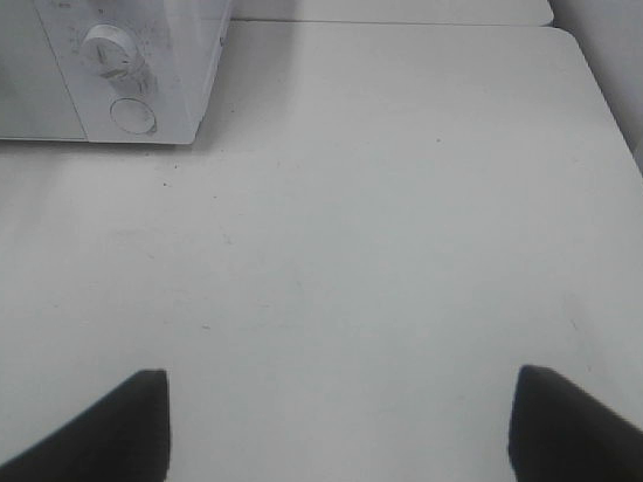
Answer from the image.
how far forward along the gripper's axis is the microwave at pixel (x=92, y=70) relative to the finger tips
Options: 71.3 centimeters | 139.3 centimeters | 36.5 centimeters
36.5 centimeters
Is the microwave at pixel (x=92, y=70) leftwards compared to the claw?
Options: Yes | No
Yes
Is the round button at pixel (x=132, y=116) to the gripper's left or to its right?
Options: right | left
left
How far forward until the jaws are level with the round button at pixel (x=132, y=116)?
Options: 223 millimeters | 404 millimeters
404 millimeters
